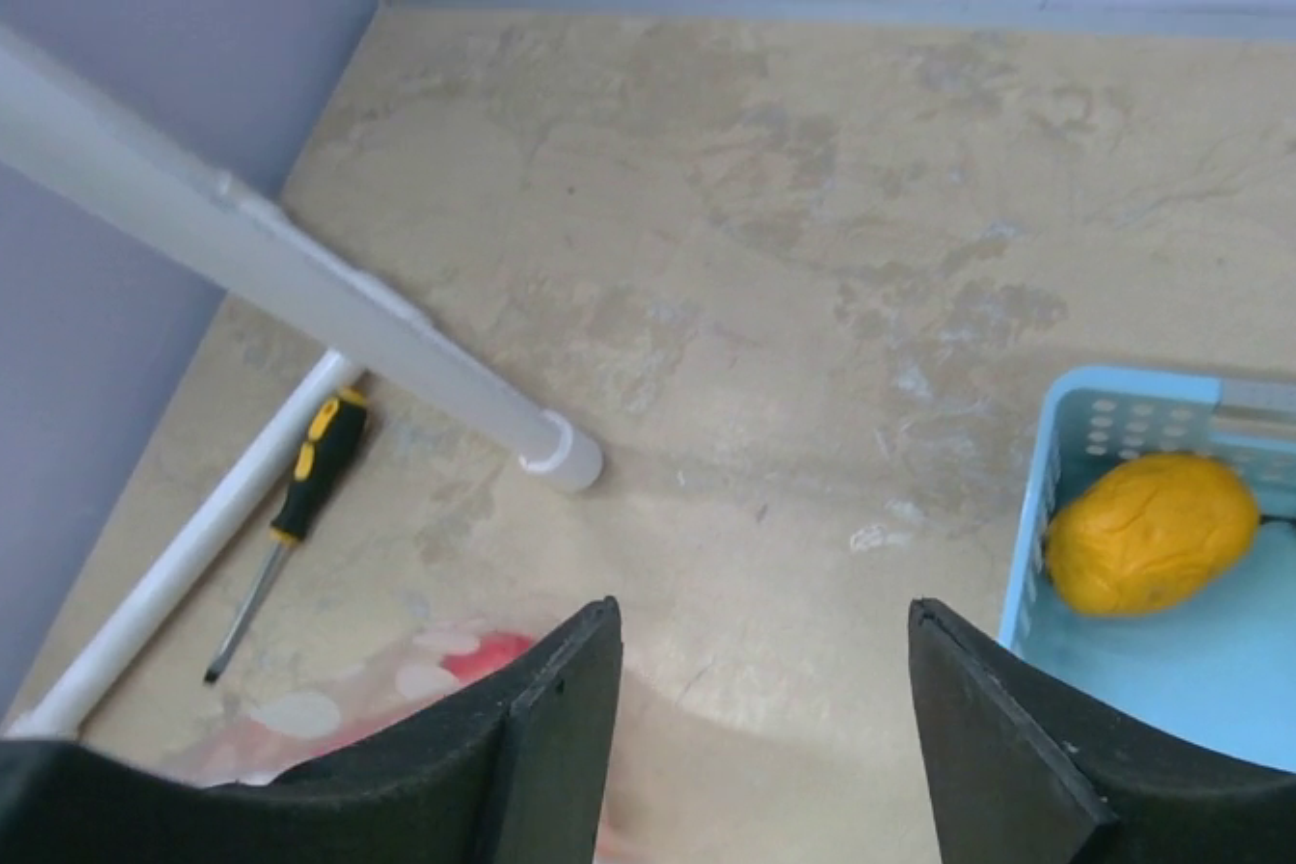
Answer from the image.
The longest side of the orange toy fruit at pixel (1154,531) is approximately 88 millimetres.
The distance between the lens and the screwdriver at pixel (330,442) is 527 millimetres.
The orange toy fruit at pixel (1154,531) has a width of 60 millimetres.
